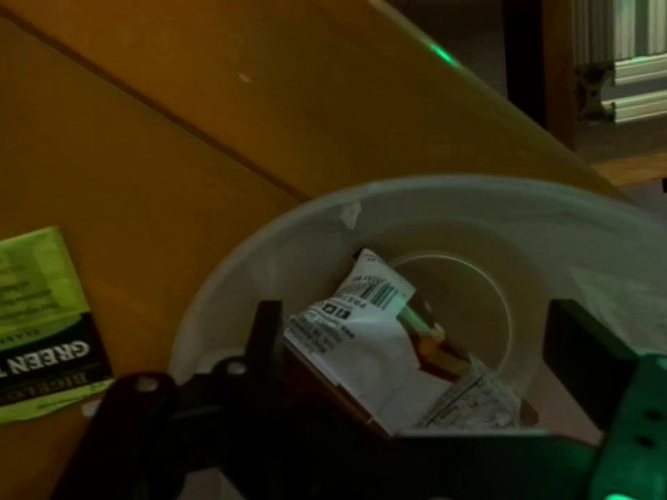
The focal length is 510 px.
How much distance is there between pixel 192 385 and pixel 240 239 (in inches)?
4.19

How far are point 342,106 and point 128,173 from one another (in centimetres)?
9.1

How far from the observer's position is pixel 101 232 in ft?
0.671

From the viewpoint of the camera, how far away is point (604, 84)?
1.037 ft

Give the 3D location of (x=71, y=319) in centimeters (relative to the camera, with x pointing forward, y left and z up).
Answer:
(20.9, 10.9, -2.9)

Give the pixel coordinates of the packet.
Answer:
[369,354]

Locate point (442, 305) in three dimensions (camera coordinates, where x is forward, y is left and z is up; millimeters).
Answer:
(240, -51, -26)

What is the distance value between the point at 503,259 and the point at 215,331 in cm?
13.1

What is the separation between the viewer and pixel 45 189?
19.7cm

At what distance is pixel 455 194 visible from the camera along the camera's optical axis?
21.5 cm

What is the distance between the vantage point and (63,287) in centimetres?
20.5

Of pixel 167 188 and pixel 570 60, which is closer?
pixel 167 188

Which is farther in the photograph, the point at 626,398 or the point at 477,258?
the point at 477,258

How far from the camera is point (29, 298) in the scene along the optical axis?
7.99 inches

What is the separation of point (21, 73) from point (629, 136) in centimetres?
36.6

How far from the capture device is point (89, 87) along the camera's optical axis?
0.630ft

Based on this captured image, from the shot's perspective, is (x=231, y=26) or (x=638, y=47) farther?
(x=638, y=47)

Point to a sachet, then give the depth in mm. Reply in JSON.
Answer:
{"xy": [5, 333], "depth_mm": 204}

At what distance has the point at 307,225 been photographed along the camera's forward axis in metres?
0.212
